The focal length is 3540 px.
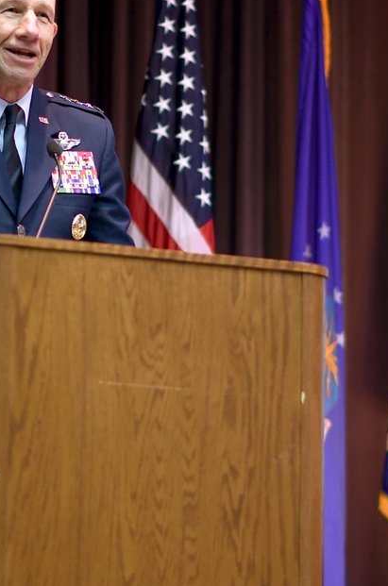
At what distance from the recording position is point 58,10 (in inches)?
407

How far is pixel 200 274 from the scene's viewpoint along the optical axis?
4.59m

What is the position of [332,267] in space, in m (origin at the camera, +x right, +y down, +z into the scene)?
(0.39, -0.07, 10.00)

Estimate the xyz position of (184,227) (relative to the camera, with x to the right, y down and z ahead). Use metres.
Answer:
(-0.03, -0.18, 9.72)

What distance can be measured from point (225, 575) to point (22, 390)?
1.23 ft

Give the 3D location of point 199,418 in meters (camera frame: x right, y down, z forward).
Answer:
(0.01, 0.16, 4.53)

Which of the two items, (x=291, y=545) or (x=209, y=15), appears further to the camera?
(x=209, y=15)

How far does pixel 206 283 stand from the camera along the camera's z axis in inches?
181

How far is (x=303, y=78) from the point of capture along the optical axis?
33.7 ft

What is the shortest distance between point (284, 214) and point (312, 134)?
734 millimetres

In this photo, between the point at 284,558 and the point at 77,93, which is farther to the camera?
the point at 77,93

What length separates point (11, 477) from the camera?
4.32m

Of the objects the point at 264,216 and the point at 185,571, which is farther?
the point at 264,216

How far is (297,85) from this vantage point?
35.6 feet

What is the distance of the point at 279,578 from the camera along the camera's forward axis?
15.0 ft

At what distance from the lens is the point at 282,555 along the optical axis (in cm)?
460

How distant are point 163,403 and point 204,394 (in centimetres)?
7

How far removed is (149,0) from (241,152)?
549 millimetres

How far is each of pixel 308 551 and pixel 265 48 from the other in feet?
21.2

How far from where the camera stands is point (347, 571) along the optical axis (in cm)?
1065

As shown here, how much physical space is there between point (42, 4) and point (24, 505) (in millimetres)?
1643
